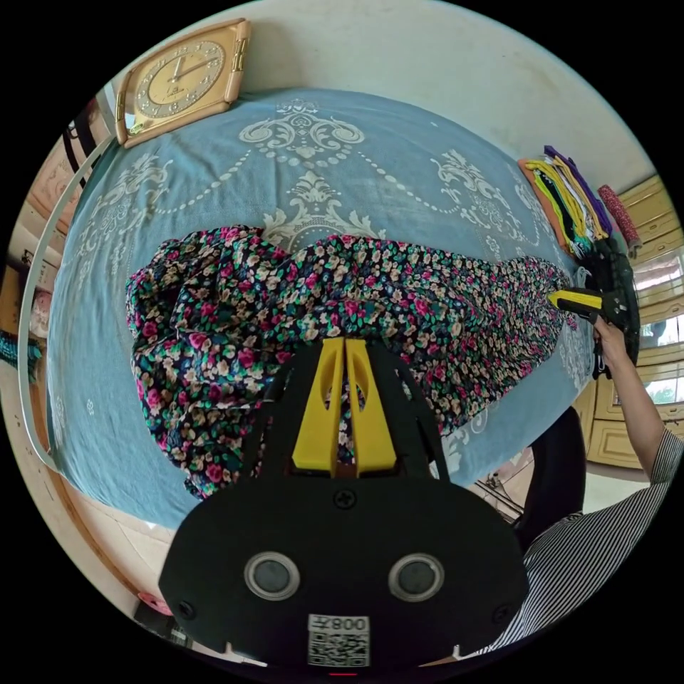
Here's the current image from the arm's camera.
Camera distance of the spot at pixel (201, 449)? Answer in a sentence.
The camera is separated from the spot at pixel (201, 449) by 6.2 inches.
Work out how far the spot at pixel (234, 384) is from the camera's viewpoint. Answer in a sentence.
The distance between the lens and the spot at pixel (234, 384) is 7.1 inches.
What depth would a depth sensor at the camera report for the spot at pixel (394, 422)? Answer in a sentence.
The spot at pixel (394, 422) is at a depth of 2.9 inches.
The spot at pixel (344, 526) or the spot at pixel (165, 368): which one is nearer the camera? Answer in a sentence.
In the depth comparison of the spot at pixel (344, 526) and the spot at pixel (165, 368), the closer one is the spot at pixel (344, 526).
If you measured from the camera, would the spot at pixel (444, 204) or the spot at pixel (336, 506) be closer? Answer in a sentence.
Of the spot at pixel (444, 204) and the spot at pixel (336, 506), the camera is closer to the spot at pixel (336, 506).
